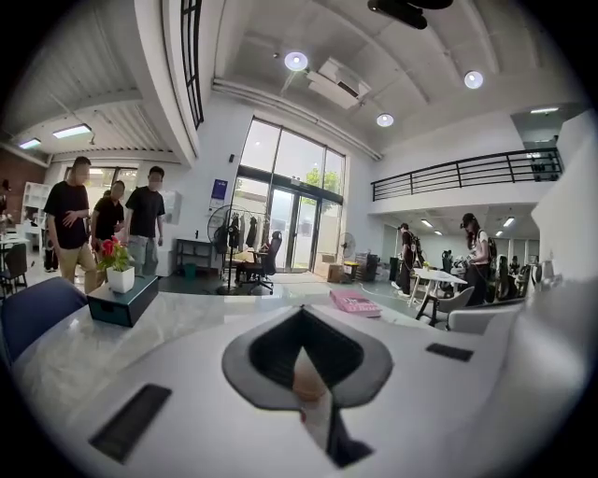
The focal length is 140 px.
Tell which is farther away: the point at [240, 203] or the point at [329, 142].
the point at [329, 142]
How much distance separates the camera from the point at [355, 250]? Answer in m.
4.66 m
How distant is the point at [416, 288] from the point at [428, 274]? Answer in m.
0.79 m
